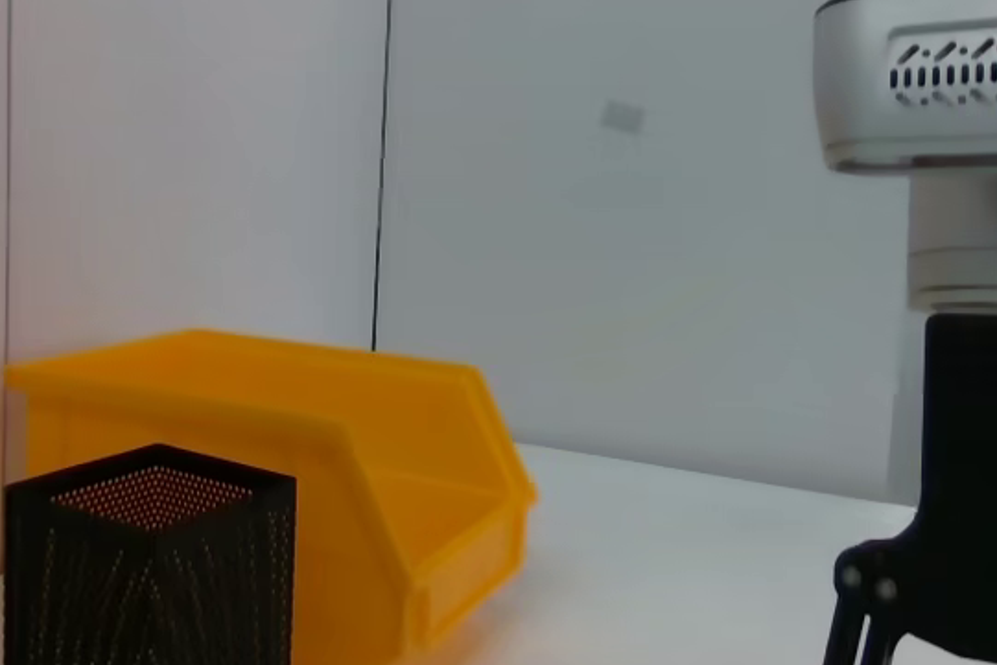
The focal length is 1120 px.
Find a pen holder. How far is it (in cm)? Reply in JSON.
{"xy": [148, 573], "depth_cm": 34.5}
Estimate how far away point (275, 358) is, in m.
0.610
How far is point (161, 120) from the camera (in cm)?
67.7
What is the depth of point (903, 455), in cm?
79.5
